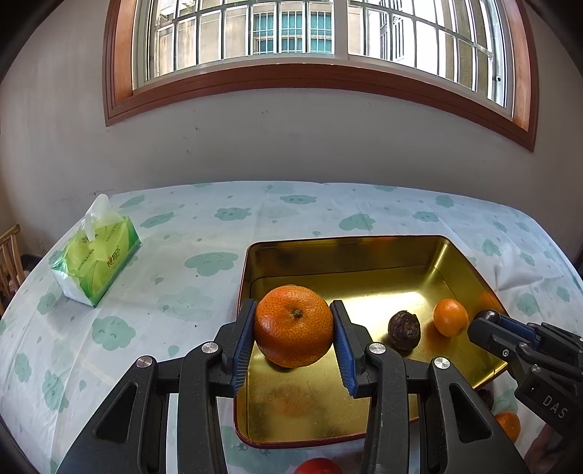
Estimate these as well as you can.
Question: Distance of the gold tin tray at [302, 407] relative to the orange at [294, 321]? A rough figure will do. Spell it out.
Answer: Ten centimetres.

Question: In the real world, how wide is the orange at [294, 321]? A rough figure will do. Spell it out.
Answer: Four centimetres.

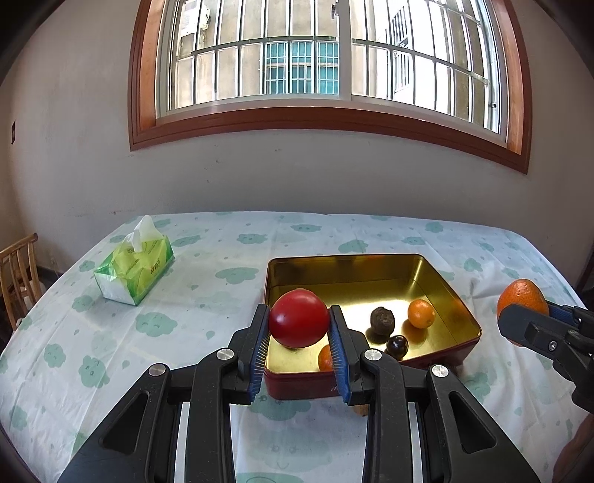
Question: Distance of the red tomato at [300, 317] relative to the dark wrinkled fruit at [382, 317]? A rough figure will do. Spell it out.
Answer: Eighteen centimetres.

Question: In the real world, how wide is the red tomato at [300, 317]? A rough figure will do. Spell it out.
Answer: Three centimetres.

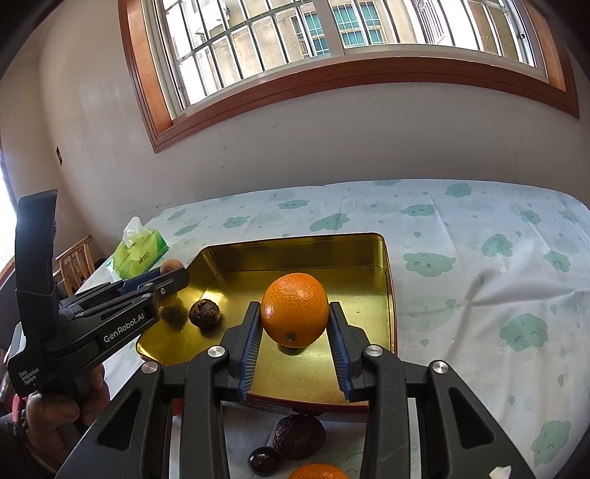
Question: Distance of the orange at [294, 308] relative to the dark wrinkled fruit at [299, 436]? A rough figure will do. Spell it out.
Answer: Ten centimetres.

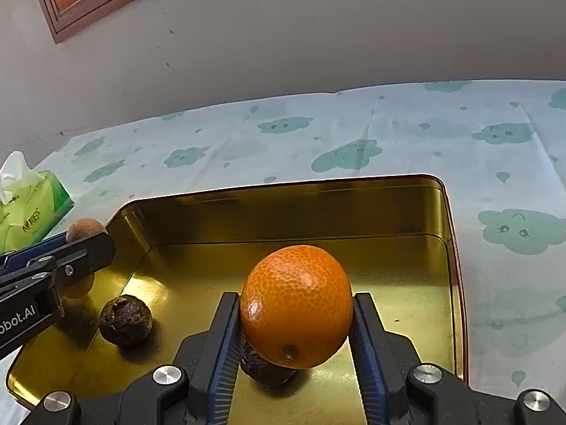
Question: Distance of the orange at [295, 304] relative to the large dark fruit at [271, 375]? A rough figure will do. Spell it out.
Answer: Nine centimetres.

